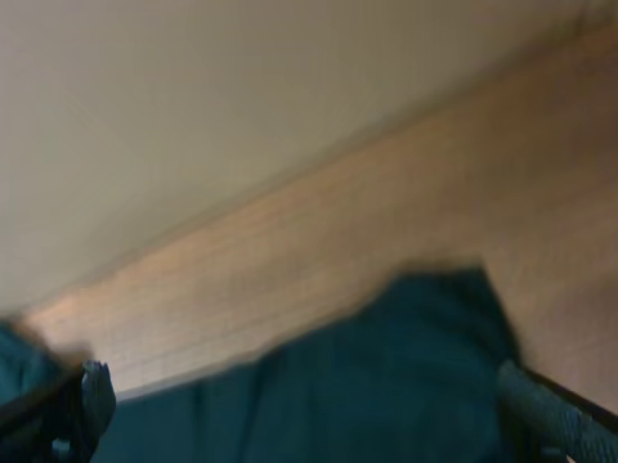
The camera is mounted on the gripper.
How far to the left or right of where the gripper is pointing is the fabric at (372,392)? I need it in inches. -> 1.7 inches to the right
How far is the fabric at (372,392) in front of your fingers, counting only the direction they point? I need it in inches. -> 5.2 inches
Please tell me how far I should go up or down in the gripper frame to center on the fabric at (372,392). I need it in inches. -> 5.5 inches down
